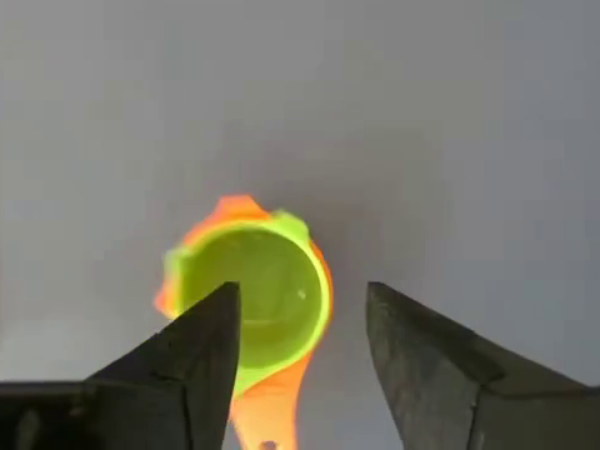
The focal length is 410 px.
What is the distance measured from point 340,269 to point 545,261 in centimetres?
11.9

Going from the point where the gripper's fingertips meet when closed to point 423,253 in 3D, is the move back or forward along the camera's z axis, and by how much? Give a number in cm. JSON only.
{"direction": "forward", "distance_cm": 13.9}

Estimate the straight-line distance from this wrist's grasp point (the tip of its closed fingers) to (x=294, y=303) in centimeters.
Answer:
13.8

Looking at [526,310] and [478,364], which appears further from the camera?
[526,310]

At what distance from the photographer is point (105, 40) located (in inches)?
9.46

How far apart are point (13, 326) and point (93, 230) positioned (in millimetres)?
90

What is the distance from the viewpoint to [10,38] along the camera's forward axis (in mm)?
239

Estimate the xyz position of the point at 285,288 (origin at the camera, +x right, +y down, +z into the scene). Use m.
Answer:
(-0.009, 0.038, 0.245)

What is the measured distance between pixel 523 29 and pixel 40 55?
29.1 centimetres

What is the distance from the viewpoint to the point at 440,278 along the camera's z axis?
249mm

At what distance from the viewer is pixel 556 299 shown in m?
0.250

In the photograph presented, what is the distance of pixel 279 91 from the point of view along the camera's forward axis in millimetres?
244

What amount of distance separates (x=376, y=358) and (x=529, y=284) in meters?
0.190

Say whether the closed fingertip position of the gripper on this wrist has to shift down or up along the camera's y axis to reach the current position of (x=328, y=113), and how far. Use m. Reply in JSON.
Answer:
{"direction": "up", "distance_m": 0.087}

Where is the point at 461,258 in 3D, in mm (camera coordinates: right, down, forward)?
(95, 20, 248)

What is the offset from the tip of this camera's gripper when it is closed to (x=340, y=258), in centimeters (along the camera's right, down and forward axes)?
(2.3, 0.0, 14.0)

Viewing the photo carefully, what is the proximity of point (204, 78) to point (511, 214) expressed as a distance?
0.656 feet

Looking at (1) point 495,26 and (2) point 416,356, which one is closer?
(2) point 416,356

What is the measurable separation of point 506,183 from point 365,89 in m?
0.100

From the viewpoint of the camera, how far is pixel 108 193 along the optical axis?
0.810 feet

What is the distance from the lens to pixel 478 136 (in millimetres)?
248

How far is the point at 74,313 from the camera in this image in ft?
0.837

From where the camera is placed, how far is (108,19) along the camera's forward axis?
0.239m

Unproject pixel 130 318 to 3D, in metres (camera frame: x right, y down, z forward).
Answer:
(-0.111, 0.061, 0.255)
